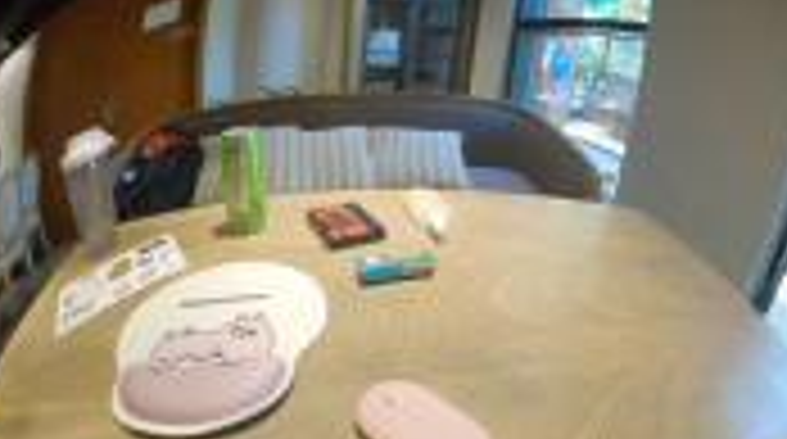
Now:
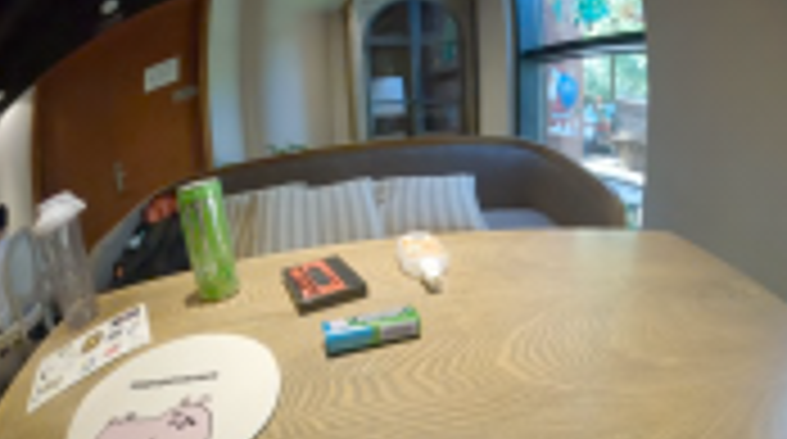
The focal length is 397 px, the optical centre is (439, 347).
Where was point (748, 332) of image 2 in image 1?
[691, 303]
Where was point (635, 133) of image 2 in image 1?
[622, 104]
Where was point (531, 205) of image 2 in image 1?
[513, 167]
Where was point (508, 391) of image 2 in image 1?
[502, 321]
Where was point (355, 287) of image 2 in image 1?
[375, 231]
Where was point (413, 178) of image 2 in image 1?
[404, 131]
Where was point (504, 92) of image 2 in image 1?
[498, 56]
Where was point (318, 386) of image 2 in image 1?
[358, 307]
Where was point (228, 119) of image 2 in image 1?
[222, 59]
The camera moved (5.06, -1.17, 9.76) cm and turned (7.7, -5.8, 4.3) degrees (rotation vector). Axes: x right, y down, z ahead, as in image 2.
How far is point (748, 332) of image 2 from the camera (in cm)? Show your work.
In image 1: (691, 303)
Lens distortion: too large to triangulate
Estimated depth ≈ 33.3 cm
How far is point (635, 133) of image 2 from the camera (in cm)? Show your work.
In image 1: (622, 104)
Lens distortion: too large to triangulate
Estimated depth ≈ 135.6 cm
